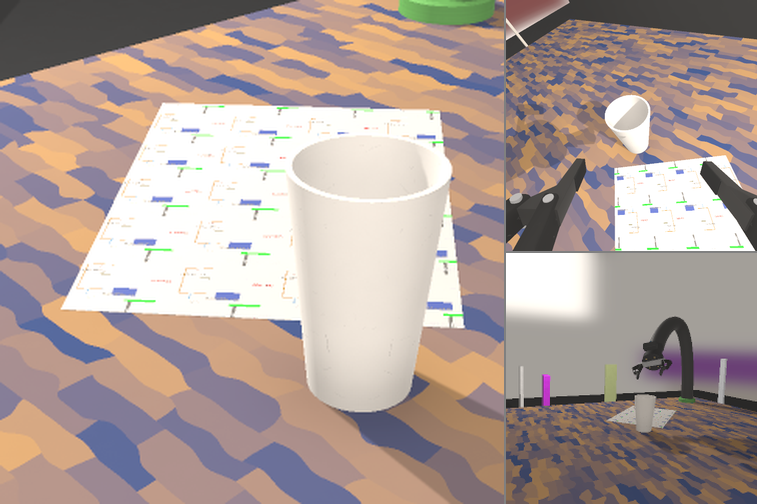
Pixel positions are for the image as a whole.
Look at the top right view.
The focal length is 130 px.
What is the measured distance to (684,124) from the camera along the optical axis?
11.73 inches

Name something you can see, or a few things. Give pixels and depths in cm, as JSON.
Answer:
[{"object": "cup", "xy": [630, 118], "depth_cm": 26.2}]

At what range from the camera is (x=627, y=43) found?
0.532 meters

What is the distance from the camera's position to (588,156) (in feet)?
0.974

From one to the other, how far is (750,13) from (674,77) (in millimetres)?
301

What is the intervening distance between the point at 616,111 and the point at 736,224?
0.804 ft

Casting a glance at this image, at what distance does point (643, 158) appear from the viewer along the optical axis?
273mm

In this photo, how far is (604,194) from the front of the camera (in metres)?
0.249

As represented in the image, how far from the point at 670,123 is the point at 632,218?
20.1 centimetres

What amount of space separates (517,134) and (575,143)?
0.663ft

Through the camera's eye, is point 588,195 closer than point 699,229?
No

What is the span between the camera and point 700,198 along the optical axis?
8.74 inches

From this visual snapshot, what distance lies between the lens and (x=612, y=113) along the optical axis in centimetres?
22.4

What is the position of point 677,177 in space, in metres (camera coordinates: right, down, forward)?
(0.083, 0.093, 0.244)

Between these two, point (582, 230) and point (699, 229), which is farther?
point (582, 230)

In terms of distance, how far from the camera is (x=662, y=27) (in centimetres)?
58.9

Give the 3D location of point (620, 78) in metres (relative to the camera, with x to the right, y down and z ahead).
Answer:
(-0.035, -0.150, 0.423)
